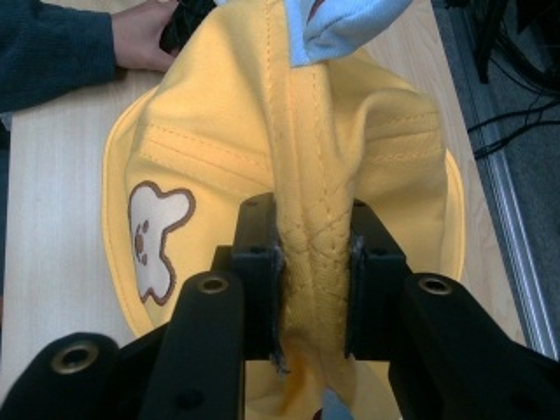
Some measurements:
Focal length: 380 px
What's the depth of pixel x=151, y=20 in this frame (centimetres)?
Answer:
Maybe 42.2 cm.
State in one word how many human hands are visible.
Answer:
One
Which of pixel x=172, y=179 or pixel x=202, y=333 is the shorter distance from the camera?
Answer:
The closer one is pixel x=202, y=333.
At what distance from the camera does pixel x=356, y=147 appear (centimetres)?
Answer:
That's 9.2 cm.
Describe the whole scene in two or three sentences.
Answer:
A black two-jaw gripper is pinching a yellow fabric item, which looks like a hat with a pale bear-like patch and light blue fabric parts, above a light wooden table. A person's hand in a dark sleeve rests near the top left. Black cables lie on the dark floor to the right of the table.
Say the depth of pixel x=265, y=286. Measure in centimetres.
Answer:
Somewhere near 7.9 cm.
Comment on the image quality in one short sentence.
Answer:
The image is evenly lit and fairly clear, though slightly soft and grainy.
